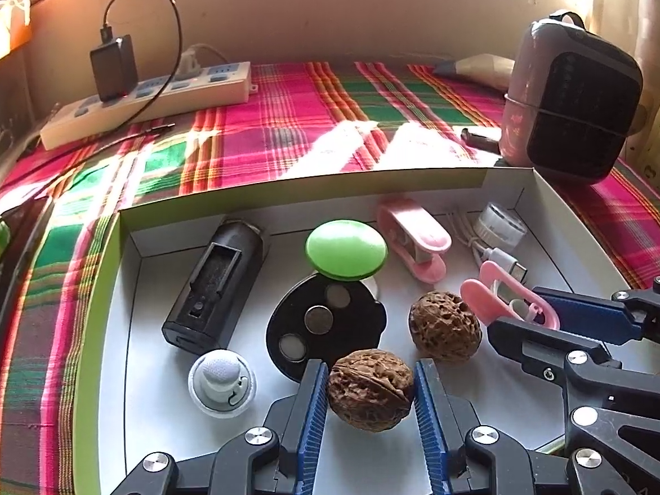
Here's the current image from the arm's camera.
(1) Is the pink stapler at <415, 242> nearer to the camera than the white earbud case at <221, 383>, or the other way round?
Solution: The white earbud case
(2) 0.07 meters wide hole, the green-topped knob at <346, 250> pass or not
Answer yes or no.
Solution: Yes
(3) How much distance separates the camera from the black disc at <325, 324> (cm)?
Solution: About 12.4 centimeters
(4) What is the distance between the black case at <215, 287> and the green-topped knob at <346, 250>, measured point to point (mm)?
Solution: About 56 millimeters
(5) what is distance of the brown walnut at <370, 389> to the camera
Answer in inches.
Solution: About 4.1 inches
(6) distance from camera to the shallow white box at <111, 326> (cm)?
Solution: About 11.6 centimeters
